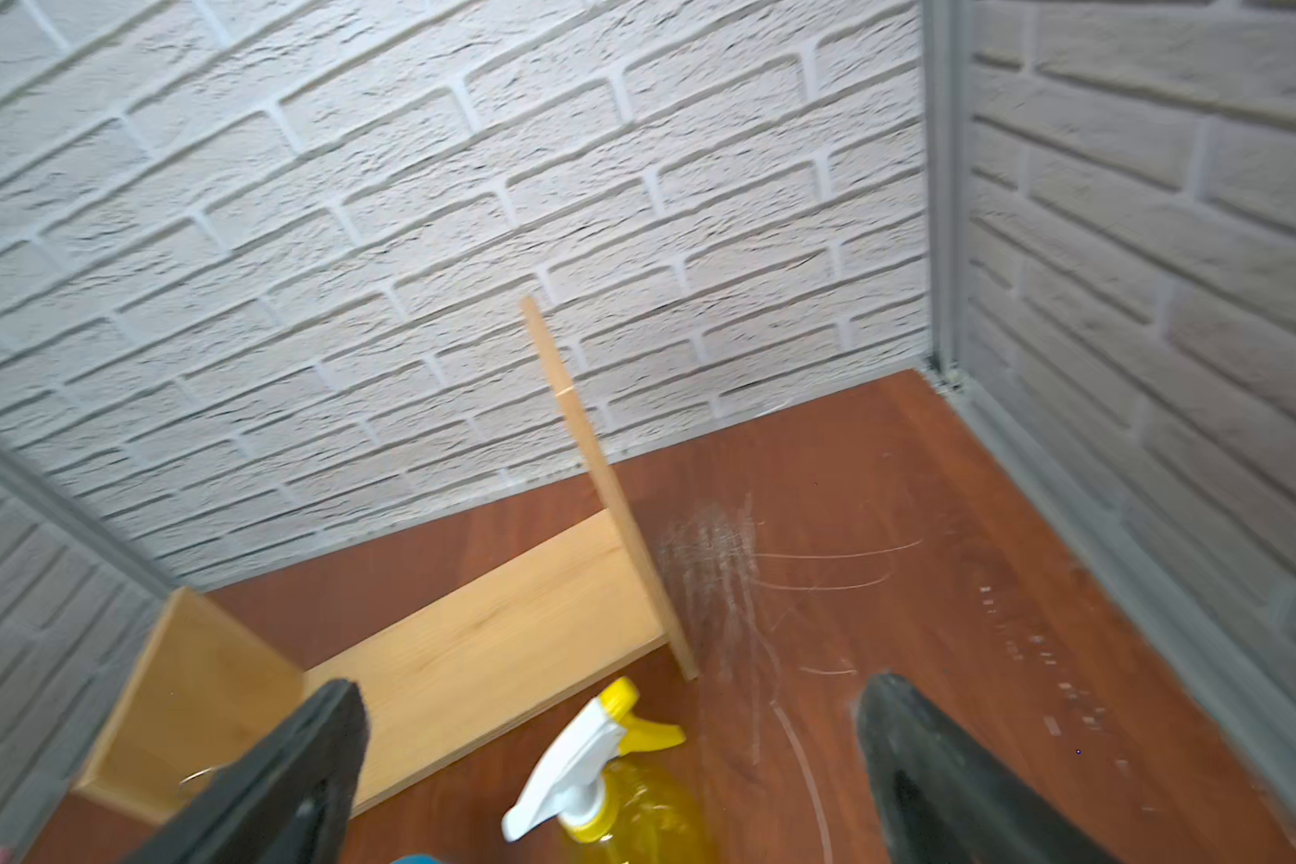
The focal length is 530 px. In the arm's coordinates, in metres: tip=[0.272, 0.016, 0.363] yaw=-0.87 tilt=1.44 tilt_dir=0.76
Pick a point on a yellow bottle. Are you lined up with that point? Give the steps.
Yellow bottle: at (635, 824)
Spot straight below the gripper: below the image
Offset right in the image ≈ -0.097 m
Offset up in the image ≈ 0.078 m
Image right, in the arm's axes = (cos(yaw), sin(yaw)) = (cos(-0.87), sin(-0.87)) = (0.645, -0.764)
Image up, in the arm's axes = (-sin(yaw), cos(yaw)) = (0.764, 0.645)
Move = offset right × image right + offset up × image up = -0.097 × (0.645, -0.764) + 0.078 × (0.764, 0.645) = (-0.003, 0.124) m
Target = tip + move = (0.272, 0.016) + (-0.003, 0.124) = (0.269, 0.140) m
Distance to move = √((-0.003)² + 0.124²) = 0.124 m
Lined up (within 0.02 m)? 0.124 ≥ 0.02, so no
